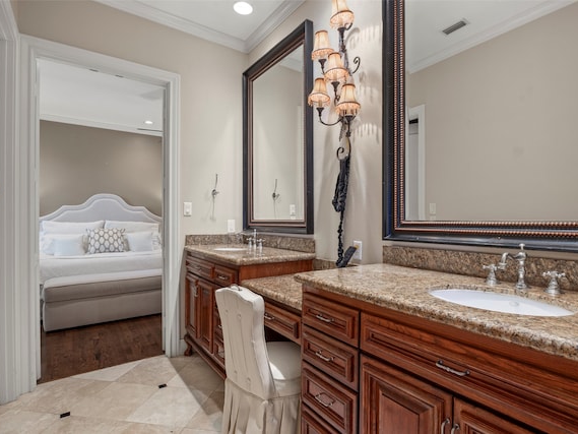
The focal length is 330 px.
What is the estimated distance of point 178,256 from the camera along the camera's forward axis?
283 cm

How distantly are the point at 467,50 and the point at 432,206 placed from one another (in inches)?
28.4

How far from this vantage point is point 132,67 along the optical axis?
8.66ft

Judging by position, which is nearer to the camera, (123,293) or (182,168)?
(182,168)

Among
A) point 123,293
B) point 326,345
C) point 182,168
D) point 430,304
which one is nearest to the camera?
point 430,304

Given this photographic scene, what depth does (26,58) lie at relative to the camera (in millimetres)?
2236

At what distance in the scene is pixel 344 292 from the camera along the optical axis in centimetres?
113

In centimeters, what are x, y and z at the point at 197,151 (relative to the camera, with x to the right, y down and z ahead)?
(-81, -58, 293)

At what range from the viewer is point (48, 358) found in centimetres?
273

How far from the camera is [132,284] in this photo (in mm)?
3717

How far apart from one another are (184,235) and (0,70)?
161 centimetres

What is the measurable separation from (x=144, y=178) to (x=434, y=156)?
18.3 feet

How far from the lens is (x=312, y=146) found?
2.29m

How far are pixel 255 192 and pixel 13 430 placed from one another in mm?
2180

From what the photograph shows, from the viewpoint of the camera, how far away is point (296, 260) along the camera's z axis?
7.17ft

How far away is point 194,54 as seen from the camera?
9.63 ft

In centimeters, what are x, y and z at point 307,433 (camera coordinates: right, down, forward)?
(8, 91, 136)

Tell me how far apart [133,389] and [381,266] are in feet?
6.15

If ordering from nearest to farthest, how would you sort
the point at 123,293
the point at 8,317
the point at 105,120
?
the point at 8,317
the point at 123,293
the point at 105,120

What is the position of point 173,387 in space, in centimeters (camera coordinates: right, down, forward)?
(-79, 117, 226)

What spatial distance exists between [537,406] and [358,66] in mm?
1813

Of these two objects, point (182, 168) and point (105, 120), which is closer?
point (182, 168)

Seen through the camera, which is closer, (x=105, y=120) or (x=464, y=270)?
(x=464, y=270)
